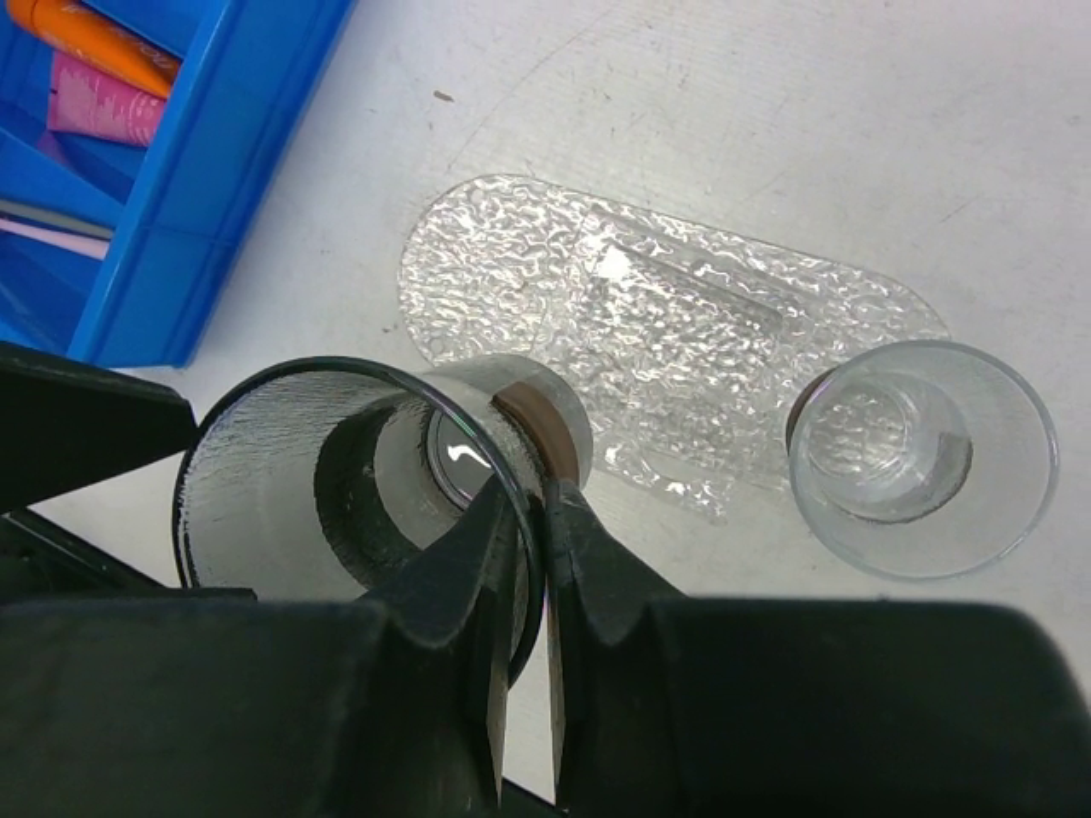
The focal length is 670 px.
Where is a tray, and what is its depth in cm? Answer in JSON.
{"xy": [682, 324], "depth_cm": 34.5}
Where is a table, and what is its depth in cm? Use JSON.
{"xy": [955, 120], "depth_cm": 30.9}
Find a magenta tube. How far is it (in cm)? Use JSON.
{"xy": [103, 106], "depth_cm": 38.7}
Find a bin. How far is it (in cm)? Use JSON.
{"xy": [222, 171], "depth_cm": 35.5}
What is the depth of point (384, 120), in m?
0.374
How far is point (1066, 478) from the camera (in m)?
0.311
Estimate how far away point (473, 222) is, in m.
0.366
